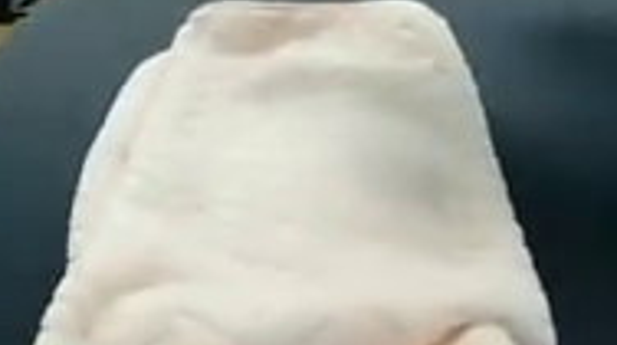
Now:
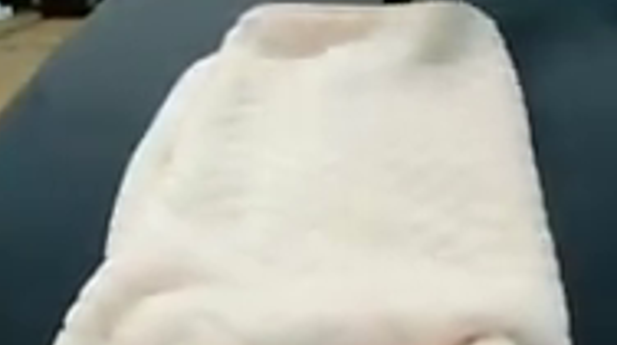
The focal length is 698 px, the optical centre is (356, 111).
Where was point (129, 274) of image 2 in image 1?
[102, 273]
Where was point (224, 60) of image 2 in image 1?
[176, 57]
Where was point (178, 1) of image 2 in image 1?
[121, 0]
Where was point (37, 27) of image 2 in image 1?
out of view
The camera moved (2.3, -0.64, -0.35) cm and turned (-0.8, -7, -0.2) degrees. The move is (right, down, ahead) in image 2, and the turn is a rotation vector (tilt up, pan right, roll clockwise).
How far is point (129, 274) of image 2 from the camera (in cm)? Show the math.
In image 1: (102, 273)
Lens distortion: too large to triangulate
Estimated depth ≈ 23.6 cm
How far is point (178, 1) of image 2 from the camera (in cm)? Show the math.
In image 1: (121, 0)
Lens distortion: too large to triangulate
Estimated depth ≈ 55.9 cm
